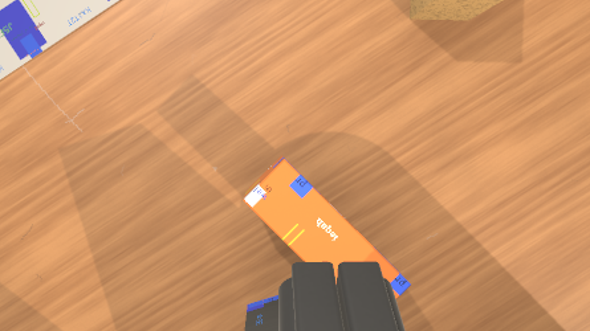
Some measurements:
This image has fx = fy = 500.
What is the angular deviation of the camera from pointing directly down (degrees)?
roughly 5°
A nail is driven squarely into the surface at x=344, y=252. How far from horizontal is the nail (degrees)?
roughly 90°
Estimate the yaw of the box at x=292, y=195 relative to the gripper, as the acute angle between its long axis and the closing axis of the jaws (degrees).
roughly 45°
